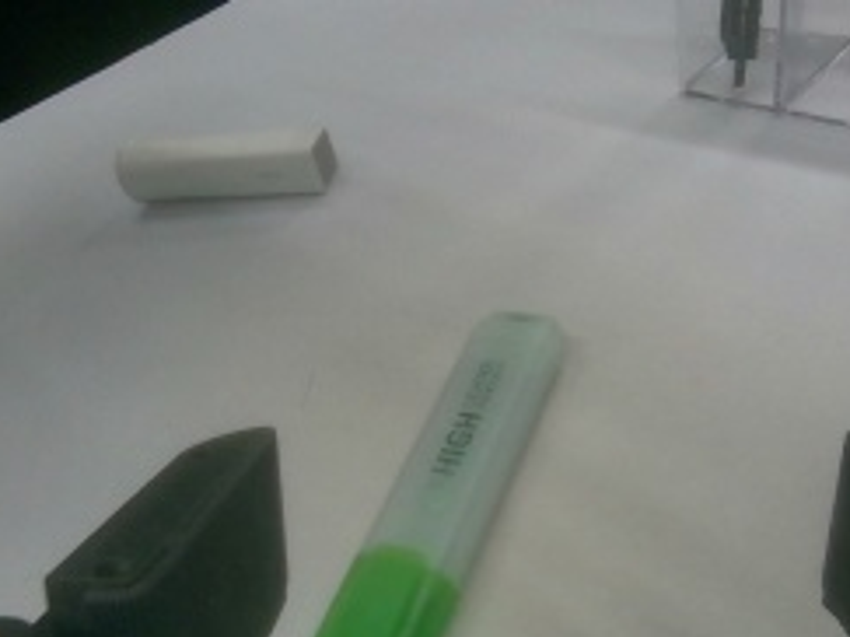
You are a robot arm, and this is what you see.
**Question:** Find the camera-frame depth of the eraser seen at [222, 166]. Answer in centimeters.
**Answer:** About 30.0 centimeters.

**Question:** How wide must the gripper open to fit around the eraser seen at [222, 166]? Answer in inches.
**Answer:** About 1.0 inches.

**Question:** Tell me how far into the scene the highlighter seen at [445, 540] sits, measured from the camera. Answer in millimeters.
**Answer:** About 166 millimeters.

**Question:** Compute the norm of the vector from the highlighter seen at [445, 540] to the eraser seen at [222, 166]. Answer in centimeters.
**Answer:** About 20.7 centimeters.

